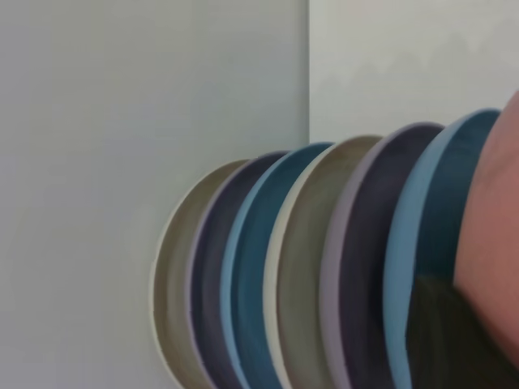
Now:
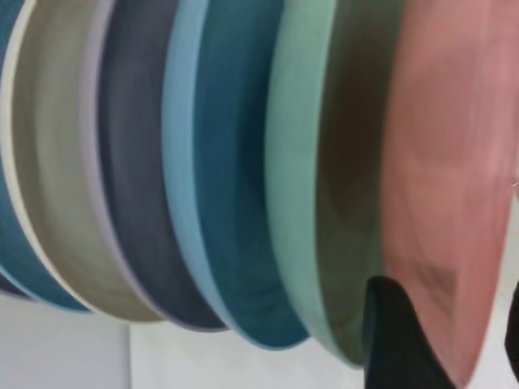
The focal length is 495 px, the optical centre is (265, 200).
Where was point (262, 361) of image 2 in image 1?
out of view
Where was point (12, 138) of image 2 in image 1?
[274, 292]
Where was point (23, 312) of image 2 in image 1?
out of view
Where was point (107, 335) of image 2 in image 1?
out of view
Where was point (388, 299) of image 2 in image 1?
on the gripper
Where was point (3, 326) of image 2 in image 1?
out of view
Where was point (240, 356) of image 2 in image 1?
out of view
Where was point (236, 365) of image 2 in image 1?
out of view
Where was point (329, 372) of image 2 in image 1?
out of view
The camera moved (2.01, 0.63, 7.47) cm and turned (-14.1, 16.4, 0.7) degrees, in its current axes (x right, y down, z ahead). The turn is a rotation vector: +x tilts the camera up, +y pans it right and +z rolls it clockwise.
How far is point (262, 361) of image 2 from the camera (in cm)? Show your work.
Match in image 1: out of view, so can't triangulate
Depth by eye ≈ 40.7 cm
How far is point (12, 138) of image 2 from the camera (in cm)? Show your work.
Match in image 1: (274, 292)
Lens distortion: small
With the camera's turn undone = (274, 292) rotated by (14.1, -16.4, -0.7) degrees = (130, 170)
Disparity in x = 130 − 12 = 118 px
Pixels from centre = 130 − 265 = -135 px
Depth = (focal length × move right − pixels from centre × move ahead) ÷ disparity = (495 × 2.01 − (-135) × 7.47) ÷ 118 = (994.95 − (-1008.45)) ÷ 118 = 2003.4 ÷ 118 = 17.0 cm
